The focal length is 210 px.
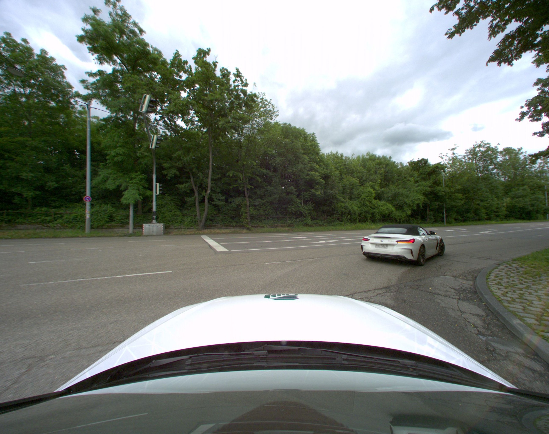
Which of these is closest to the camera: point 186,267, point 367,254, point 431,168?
point 186,267

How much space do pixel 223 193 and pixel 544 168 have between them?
7639 centimetres

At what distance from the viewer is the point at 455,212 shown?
36901 millimetres

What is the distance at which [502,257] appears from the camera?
305 inches

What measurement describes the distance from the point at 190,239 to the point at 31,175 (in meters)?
12.2

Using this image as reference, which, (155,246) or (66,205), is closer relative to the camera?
(155,246)

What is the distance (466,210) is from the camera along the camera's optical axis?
123 feet

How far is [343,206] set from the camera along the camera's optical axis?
1065 inches

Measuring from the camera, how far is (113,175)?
17125mm

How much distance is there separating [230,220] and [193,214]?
12.0ft

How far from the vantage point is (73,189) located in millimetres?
17434

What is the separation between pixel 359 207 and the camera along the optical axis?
28100 millimetres

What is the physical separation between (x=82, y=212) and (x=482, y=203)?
206 ft

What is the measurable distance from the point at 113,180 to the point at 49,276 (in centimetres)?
1482

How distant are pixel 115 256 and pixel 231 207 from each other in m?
13.6

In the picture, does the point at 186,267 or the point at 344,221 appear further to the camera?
the point at 344,221

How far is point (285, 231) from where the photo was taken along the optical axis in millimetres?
21293

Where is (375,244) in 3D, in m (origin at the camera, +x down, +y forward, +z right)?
(0.93, 6.79, 3.21)

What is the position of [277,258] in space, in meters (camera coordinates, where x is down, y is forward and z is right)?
(1.60, 7.79, -0.01)

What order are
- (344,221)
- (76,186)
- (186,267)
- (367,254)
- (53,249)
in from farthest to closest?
(344,221) → (76,186) → (53,249) → (367,254) → (186,267)

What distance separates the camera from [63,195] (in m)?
18.0

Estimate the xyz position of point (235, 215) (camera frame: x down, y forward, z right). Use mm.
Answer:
(-10, 21325, -4479)

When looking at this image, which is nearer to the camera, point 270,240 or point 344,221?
point 270,240
